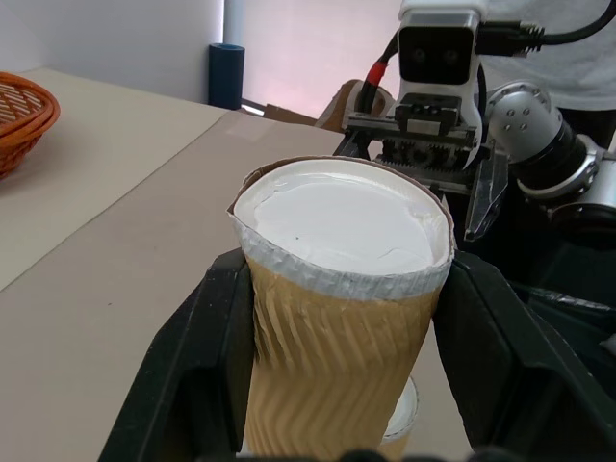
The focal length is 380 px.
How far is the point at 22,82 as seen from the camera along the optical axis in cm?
48.9

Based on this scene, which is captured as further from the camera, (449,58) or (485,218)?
(449,58)

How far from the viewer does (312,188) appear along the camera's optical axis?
10.1cm

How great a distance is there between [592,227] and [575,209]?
2.2cm

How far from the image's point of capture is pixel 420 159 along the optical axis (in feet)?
0.775

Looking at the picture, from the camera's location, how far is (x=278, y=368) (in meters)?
0.080

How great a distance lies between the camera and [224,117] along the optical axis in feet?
2.252

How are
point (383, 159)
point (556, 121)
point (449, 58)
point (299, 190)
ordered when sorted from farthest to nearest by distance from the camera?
point (556, 121)
point (383, 159)
point (449, 58)
point (299, 190)

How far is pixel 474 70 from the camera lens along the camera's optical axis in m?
0.224

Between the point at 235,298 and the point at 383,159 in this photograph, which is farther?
the point at 383,159

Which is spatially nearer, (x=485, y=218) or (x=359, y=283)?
(x=359, y=283)

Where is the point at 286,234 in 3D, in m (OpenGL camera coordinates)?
(-0.004, -0.001, -0.078)

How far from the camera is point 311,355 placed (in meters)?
0.075

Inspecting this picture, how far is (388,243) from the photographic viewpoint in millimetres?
80

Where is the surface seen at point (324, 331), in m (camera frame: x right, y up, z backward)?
(0.003, -0.019, -0.072)

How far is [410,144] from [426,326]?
17.0 centimetres

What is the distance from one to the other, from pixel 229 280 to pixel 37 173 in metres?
0.474

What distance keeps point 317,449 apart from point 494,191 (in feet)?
0.480

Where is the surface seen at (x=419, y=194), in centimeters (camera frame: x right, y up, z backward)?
(3.0, 1.0, -10.4)

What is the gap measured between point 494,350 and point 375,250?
1.08 inches

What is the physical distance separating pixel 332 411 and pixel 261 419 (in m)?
0.019

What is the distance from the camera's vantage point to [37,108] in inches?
18.72

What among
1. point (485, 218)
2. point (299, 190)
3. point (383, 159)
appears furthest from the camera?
point (383, 159)
